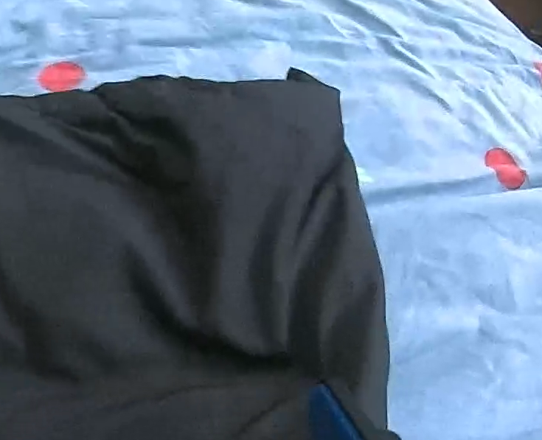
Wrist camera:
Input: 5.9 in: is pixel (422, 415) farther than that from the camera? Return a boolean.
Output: True
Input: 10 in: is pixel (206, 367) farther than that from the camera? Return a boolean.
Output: False
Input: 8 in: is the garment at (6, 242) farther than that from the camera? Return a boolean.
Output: False
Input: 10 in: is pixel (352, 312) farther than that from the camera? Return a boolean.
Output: False
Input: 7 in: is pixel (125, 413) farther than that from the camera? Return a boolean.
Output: False
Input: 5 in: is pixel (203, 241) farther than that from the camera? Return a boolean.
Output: True
